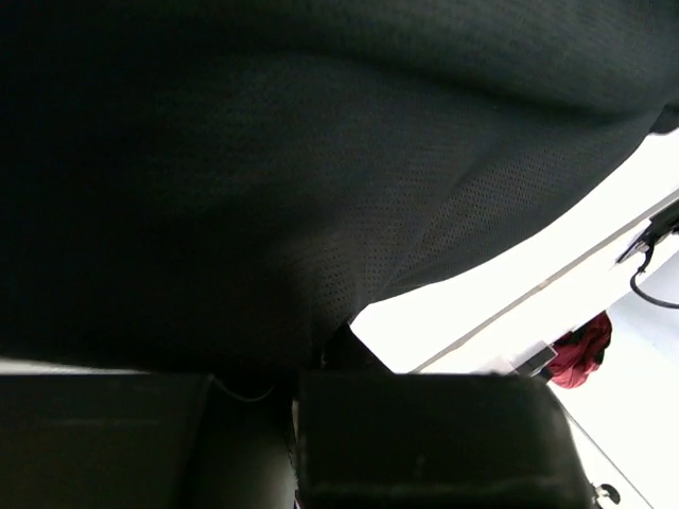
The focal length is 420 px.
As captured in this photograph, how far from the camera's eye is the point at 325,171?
90 millimetres

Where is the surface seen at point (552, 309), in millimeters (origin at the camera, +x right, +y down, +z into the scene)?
(270, 62, 506)

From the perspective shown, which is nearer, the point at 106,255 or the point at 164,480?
the point at 164,480

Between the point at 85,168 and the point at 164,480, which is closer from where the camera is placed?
the point at 164,480

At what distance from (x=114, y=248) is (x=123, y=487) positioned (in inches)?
2.21

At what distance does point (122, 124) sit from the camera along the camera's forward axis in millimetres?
67

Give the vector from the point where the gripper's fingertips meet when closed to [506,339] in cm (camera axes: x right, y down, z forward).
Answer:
(21.1, 7.9, 33.8)

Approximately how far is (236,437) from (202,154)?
4.8cm

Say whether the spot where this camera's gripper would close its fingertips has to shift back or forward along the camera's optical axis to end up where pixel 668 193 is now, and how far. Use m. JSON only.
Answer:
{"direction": "forward", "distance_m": 0.234}

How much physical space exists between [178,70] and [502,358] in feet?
2.052

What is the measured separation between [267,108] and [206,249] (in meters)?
0.030

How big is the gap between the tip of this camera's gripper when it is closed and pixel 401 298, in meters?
0.073

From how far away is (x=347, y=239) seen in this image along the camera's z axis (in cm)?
10.0

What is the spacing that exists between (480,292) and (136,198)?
0.819 feet

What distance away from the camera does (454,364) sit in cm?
41.2

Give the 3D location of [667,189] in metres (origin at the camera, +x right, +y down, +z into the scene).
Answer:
(0.300, -0.062, 0.368)

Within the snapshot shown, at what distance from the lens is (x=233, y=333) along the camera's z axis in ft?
0.290

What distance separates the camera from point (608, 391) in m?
1.804

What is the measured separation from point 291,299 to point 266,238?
0.015 m

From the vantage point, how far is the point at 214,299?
3.34 inches

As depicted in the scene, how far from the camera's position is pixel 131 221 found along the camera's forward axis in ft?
0.245

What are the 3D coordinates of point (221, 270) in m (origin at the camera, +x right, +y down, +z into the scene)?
(-0.022, 0.003, 0.085)

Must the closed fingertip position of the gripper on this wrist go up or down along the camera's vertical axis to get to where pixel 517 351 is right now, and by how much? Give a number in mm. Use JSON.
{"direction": "down", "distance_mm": 126}

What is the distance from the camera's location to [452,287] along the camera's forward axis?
0.791ft

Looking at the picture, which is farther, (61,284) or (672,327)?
(672,327)

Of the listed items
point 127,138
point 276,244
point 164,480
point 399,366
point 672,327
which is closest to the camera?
point 164,480

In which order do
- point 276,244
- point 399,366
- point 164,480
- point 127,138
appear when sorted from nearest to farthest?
1. point 164,480
2. point 127,138
3. point 276,244
4. point 399,366
